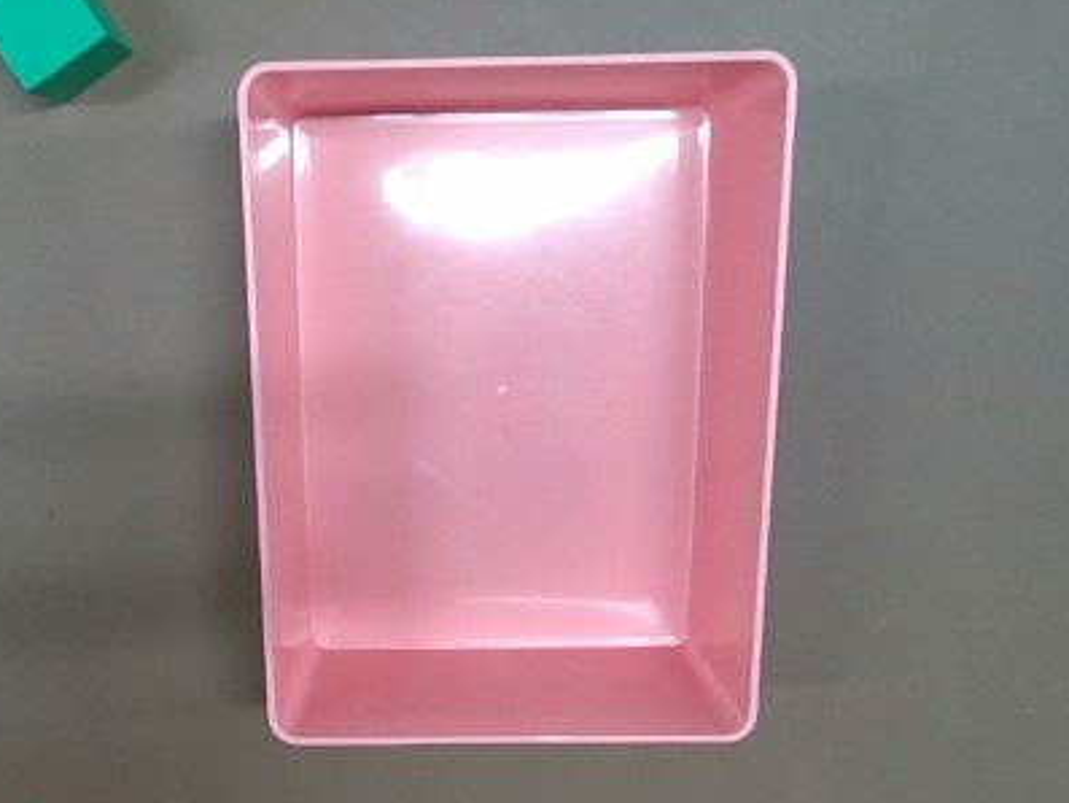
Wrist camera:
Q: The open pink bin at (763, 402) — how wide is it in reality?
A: 9.6 in
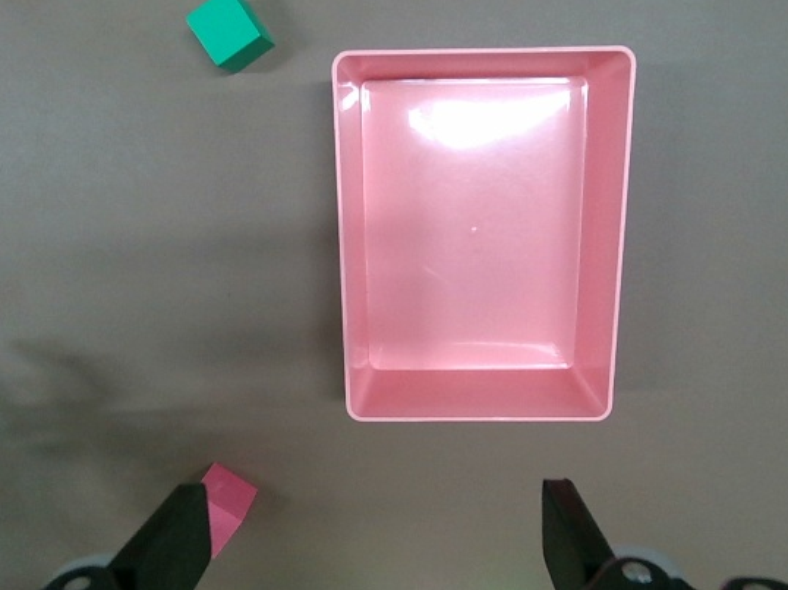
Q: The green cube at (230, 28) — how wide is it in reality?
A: 2.2 in
